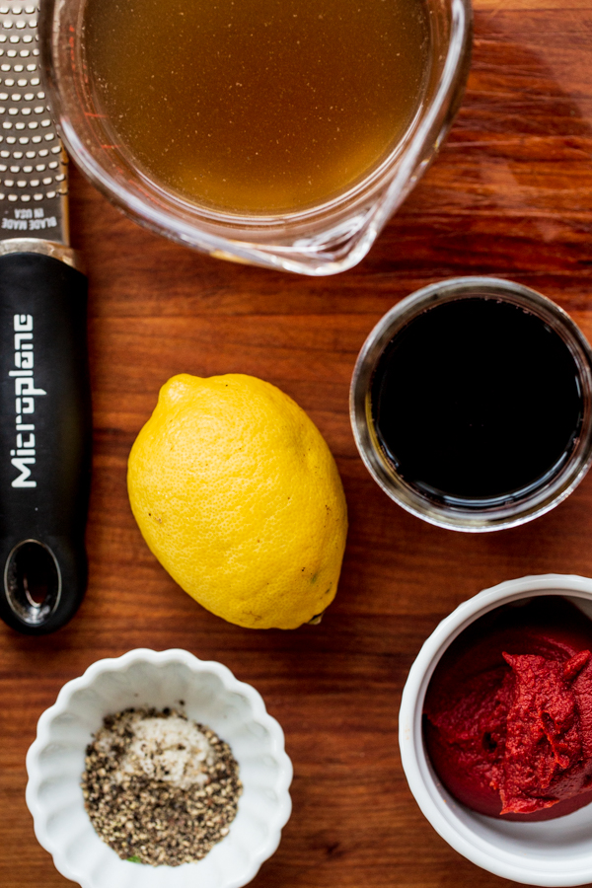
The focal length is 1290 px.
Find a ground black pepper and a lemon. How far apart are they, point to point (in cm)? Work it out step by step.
Ground black pepper: pixel (157, 799), depth ≈ 41.1 cm
Lemon: pixel (240, 500), depth ≈ 36.9 cm
Offset in the image plane ≈ 10.1 cm
Depth offset = 41.1 − 36.9 = 4.2 cm
Total distance = √(offset in the image plane² + depth offset²) = √(10.1² + 4.2²) = 10.9 cm
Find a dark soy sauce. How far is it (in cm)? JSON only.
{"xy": [478, 402], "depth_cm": 38.6}
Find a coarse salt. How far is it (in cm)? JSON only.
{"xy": [166, 751], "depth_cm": 41.2}
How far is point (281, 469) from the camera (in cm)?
37.2
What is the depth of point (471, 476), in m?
0.390
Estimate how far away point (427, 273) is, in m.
0.405
